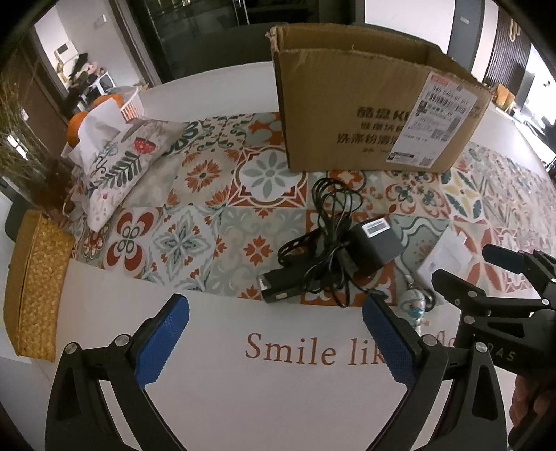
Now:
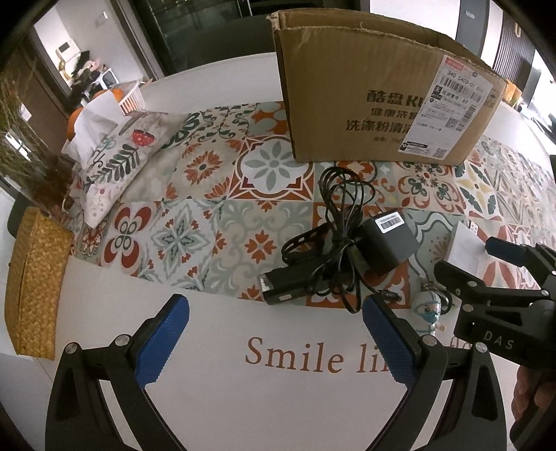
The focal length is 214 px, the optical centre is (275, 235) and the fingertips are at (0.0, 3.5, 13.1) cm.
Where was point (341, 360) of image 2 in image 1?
[333, 354]
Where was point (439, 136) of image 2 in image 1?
[425, 146]
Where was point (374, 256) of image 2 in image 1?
[362, 258]
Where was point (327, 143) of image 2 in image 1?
[319, 155]
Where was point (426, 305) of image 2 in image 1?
[411, 302]
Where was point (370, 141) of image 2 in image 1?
[359, 152]
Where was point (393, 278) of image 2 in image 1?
[380, 278]
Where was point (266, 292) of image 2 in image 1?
[264, 291]
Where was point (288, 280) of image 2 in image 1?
[284, 280]
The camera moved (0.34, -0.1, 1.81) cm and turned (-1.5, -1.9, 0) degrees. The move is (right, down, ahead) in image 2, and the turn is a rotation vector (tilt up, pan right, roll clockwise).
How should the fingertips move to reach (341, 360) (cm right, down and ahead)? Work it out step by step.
Match in image 1: (333, 354)
Lens distortion: too large to triangulate
Depth by eye ≈ 14.8 cm
Right of the camera ≈ 5.4 cm
Down from the camera ≈ 10.3 cm
From the fingertips = (right, down, depth) - fingertips = (5.4, 10.3, 14.8) - (0.0, 3.5, 13.1) = (5.4, 6.8, 1.7) cm
Between the fingers? no
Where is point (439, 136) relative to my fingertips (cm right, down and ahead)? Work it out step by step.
Match in image 1: (425, 146)
Lens distortion: too large to triangulate
Depth by eye ≈ 16.1 cm
Right of the camera ≈ 17.6 cm
Down from the camera ≈ -10.7 cm
From the fingertips = (right, down, depth) - fingertips = (17.6, -10.7, 16.1) - (0.0, 3.5, 13.1) = (17.6, -14.2, 3.0) cm
Between the fingers? no
